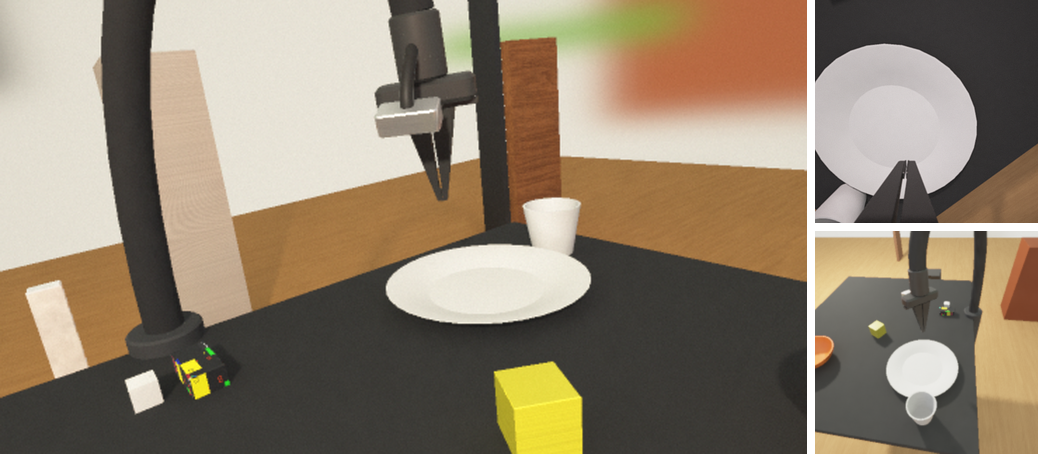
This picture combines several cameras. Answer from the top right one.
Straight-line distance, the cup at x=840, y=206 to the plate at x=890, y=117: 163 mm.
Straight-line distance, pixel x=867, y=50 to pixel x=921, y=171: 215 mm.
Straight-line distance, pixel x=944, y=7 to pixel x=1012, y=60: 120 mm.
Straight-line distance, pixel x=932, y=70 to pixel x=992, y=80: 95 mm.
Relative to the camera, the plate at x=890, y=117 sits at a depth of 242 mm.
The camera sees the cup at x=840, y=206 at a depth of 236 mm.
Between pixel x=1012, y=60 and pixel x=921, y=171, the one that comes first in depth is pixel x=1012, y=60.
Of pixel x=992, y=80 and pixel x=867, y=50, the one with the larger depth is pixel x=992, y=80.
